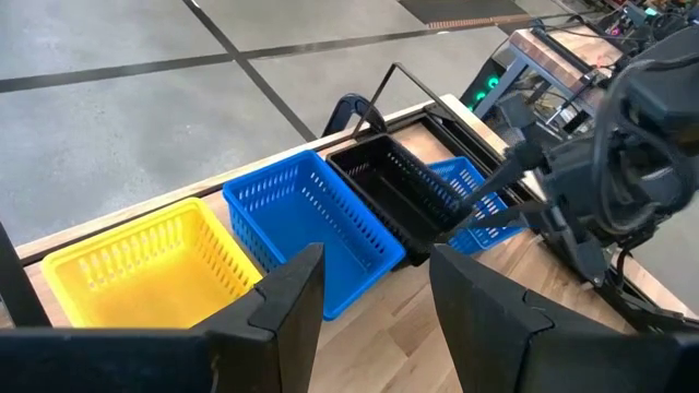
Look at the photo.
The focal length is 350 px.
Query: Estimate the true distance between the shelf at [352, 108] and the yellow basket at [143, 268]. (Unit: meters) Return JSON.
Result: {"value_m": 0.428}
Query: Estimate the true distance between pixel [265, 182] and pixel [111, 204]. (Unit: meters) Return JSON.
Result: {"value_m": 1.245}
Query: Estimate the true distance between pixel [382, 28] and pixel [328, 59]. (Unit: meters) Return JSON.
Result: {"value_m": 0.962}
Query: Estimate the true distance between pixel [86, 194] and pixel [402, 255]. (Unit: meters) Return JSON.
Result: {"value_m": 1.411}
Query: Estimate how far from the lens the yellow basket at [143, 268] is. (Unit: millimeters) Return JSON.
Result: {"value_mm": 312}
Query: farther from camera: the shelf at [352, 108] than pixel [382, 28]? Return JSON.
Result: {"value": false}
